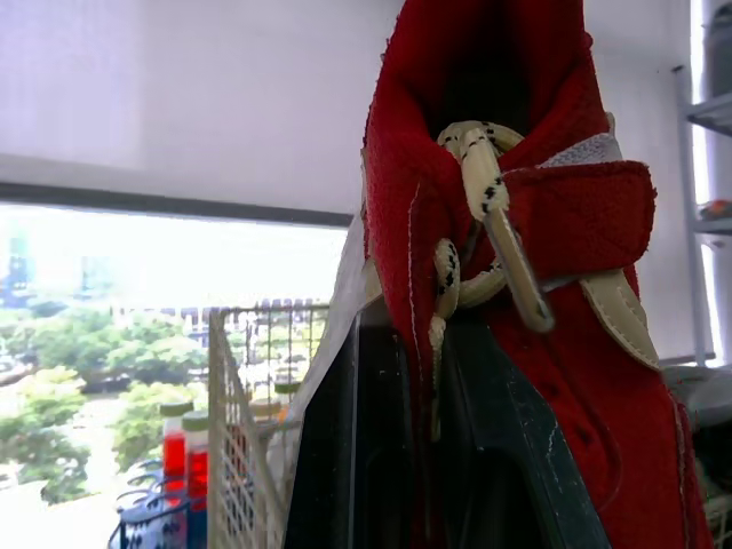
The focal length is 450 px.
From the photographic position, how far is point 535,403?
0.065m

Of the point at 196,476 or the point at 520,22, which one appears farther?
the point at 196,476

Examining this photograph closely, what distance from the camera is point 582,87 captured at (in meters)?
0.088

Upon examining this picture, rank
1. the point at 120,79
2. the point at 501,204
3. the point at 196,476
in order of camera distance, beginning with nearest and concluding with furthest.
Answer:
the point at 501,204
the point at 196,476
the point at 120,79

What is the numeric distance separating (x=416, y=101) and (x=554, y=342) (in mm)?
57

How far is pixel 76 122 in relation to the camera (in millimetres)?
784

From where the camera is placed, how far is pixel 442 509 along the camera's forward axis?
7.1 centimetres

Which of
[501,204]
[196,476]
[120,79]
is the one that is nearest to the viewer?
[501,204]

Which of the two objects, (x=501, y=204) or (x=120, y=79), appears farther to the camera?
(x=120, y=79)

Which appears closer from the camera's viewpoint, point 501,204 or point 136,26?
point 501,204

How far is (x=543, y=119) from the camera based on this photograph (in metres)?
0.090

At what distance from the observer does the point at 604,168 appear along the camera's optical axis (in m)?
0.079

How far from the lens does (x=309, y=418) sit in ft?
0.219

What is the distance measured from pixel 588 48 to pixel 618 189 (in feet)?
0.106

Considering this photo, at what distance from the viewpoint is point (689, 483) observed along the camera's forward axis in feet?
0.290

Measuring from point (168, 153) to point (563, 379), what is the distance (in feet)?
2.966

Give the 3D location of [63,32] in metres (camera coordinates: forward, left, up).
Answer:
(0.776, 0.527, 0.420)

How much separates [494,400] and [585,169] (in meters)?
0.044

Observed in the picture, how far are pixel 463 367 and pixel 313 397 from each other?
0.076 feet

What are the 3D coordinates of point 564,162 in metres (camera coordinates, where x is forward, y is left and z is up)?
(0.084, -0.037, 0.021)

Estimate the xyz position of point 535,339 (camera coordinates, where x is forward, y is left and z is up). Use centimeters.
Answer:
(8.2, -3.1, -1.2)

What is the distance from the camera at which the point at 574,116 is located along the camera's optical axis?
0.086 metres

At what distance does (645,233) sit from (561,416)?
37mm
